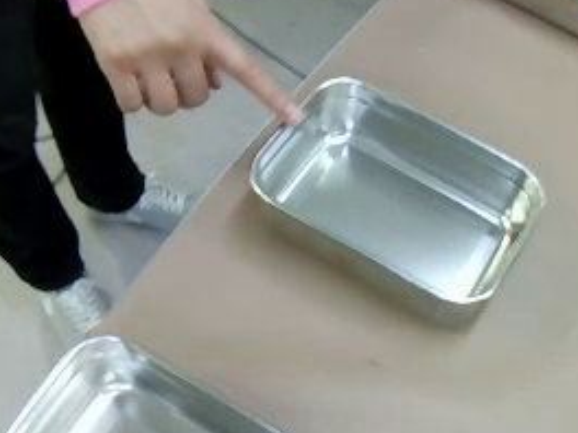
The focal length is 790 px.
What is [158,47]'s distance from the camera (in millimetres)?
517

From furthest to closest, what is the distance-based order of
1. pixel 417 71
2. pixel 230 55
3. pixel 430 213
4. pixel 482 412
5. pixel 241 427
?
pixel 417 71 → pixel 430 213 → pixel 230 55 → pixel 482 412 → pixel 241 427

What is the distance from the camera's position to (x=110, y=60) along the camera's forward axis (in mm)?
522

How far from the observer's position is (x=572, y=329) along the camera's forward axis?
1.759 ft

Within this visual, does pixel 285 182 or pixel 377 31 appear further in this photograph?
pixel 377 31

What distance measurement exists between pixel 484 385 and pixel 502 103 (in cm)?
25.7

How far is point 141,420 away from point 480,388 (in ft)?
0.74

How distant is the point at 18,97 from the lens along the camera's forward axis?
1036 millimetres

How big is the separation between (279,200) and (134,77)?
0.441 feet

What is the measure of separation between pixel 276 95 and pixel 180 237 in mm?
121

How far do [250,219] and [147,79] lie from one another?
4.98 inches

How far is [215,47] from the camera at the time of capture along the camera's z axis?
0.53m

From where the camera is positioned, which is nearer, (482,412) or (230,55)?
(482,412)

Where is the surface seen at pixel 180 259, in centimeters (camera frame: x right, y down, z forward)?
(-7.7, 2.9, 55.8)

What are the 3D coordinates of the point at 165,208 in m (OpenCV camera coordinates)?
(-0.251, -0.018, 1.603)

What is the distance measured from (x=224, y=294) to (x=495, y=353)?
0.628 feet

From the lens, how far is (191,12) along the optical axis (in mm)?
523

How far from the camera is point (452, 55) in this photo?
679 millimetres

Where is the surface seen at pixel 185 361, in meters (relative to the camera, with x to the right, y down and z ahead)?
(-0.070, 0.095, 0.517)

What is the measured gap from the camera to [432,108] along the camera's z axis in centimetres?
64.4

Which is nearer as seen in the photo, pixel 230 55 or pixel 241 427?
pixel 241 427

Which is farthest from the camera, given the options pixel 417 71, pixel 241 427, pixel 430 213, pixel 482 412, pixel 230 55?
pixel 417 71

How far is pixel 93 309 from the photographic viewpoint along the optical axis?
1495 mm
